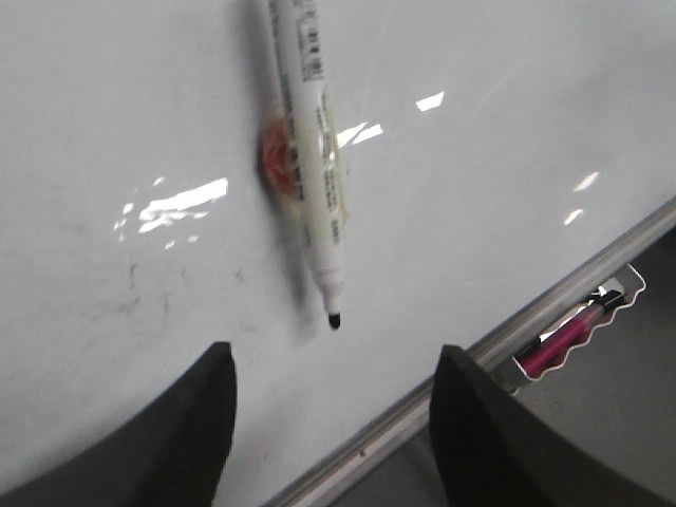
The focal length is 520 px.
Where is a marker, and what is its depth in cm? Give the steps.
Position in the image: (313, 145)
Endpoints: (294, 166), (338, 159)
Size in pixels = sqrt((338 - 294)**2 + (166 - 159)**2) = 45 px
Actual size ~ 1.5 cm
Depth = focal length * actual size / size in pixels = 520 * 1.5 / 45 = 17.3 cm
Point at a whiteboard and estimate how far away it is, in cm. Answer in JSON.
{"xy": [508, 127], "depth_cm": 26.0}
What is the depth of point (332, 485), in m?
0.218
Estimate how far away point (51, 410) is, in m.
0.155
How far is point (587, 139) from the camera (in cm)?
31.1
